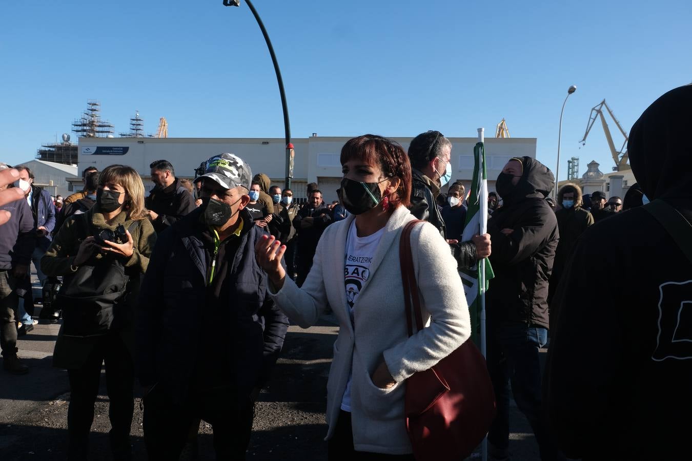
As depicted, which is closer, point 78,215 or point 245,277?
point 245,277

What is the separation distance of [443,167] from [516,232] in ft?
2.56

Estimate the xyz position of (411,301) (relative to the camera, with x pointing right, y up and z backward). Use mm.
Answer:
(275, -300, -1984)

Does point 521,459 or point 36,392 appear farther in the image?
point 36,392

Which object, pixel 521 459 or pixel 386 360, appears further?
pixel 521 459

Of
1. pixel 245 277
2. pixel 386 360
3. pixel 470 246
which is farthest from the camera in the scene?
pixel 470 246

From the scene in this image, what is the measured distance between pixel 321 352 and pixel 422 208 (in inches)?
158

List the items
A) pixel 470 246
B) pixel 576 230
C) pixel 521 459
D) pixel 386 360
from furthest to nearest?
pixel 576 230 → pixel 521 459 → pixel 470 246 → pixel 386 360

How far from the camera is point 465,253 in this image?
3014 mm

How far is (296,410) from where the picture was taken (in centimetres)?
445

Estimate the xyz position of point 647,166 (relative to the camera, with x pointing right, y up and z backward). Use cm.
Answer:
(89, 19, -139)

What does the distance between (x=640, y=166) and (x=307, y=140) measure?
4028 cm

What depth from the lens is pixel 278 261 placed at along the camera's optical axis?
2.16 metres

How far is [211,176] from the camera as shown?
8.43ft

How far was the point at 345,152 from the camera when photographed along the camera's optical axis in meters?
2.25

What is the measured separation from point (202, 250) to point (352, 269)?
34.1 inches

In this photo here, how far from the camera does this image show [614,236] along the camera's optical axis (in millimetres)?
1286

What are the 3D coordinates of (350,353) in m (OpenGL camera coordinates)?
(0.02, -0.54, -2.08)

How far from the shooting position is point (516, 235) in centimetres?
333

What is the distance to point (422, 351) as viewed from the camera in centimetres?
186

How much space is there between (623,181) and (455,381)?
3484 cm

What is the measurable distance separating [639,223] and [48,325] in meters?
8.08

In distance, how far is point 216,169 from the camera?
262 cm
